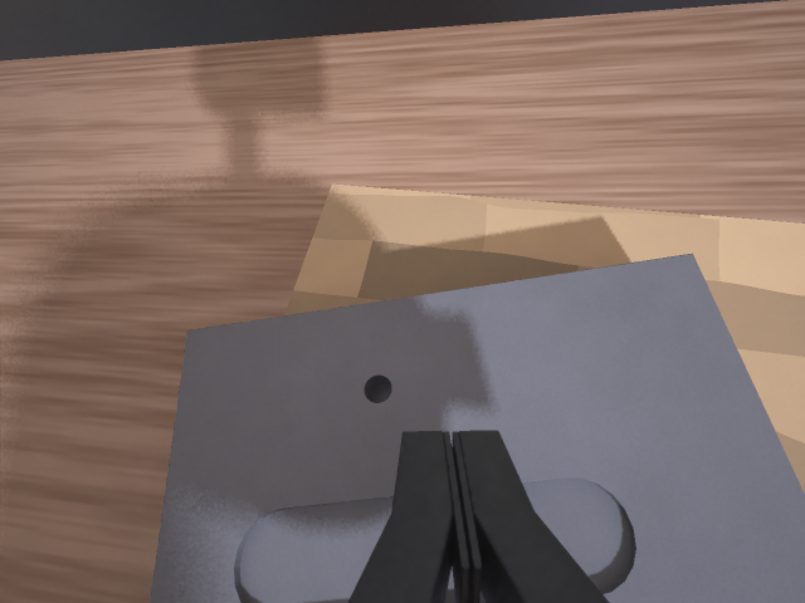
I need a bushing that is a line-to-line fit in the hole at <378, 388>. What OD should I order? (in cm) around 1.0 cm
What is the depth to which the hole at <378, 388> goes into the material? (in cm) around 1.1 cm
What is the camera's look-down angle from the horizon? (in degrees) around 63°
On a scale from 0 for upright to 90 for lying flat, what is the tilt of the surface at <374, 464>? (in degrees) around 90°
